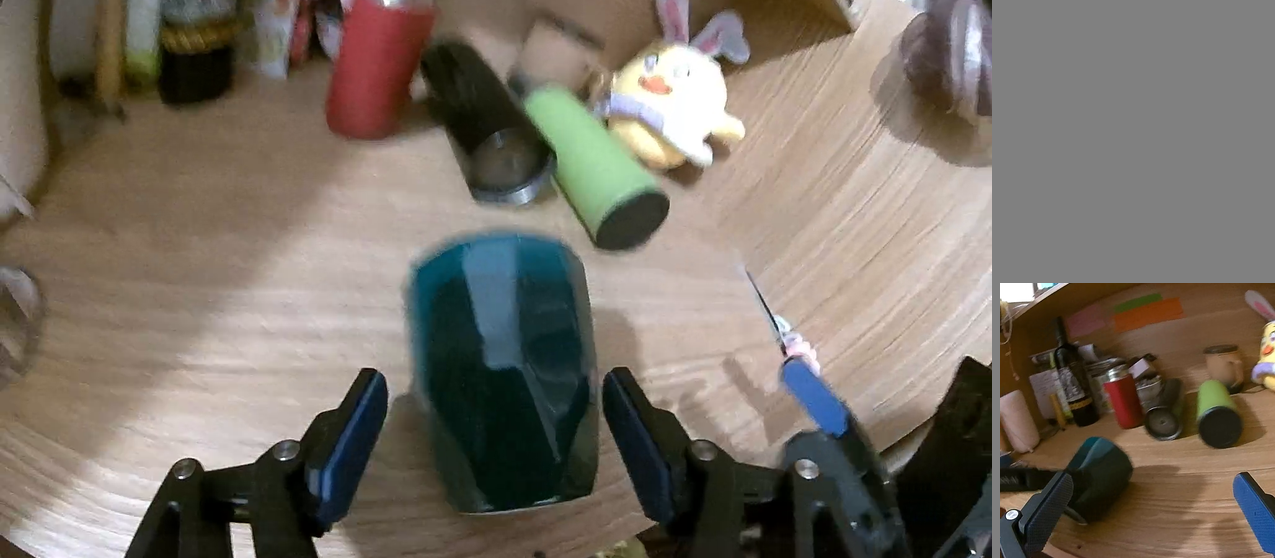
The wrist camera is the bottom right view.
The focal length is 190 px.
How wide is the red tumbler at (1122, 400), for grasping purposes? roughly 0.060 m
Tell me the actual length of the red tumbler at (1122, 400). roughly 0.132 m
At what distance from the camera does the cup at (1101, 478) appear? roughly 0.187 m
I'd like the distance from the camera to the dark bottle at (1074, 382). roughly 0.435 m
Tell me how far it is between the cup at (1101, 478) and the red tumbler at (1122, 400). roughly 0.215 m
